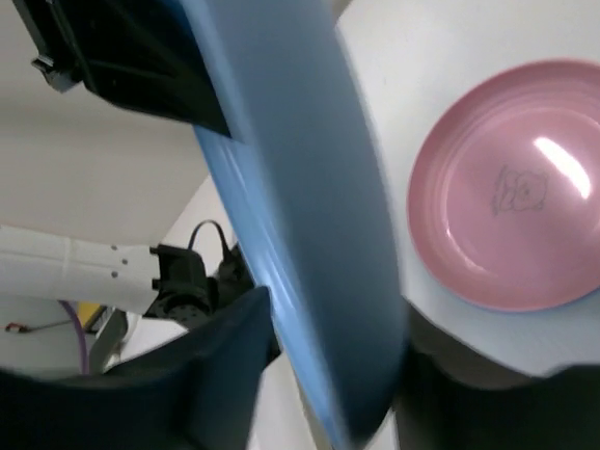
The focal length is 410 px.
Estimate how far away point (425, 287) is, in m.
0.387
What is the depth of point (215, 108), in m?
0.192
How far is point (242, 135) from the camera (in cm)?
7.9
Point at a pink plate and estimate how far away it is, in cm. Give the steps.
Position in the image: (536, 192)
Edges: (536, 63), (536, 309)
Apparent span = 309 - 63 = 246 px
Physical span ≈ 18.9 cm
Depth = focal length × physical span / apparent span = 410 × 18.9 / 246 = 31.5 cm
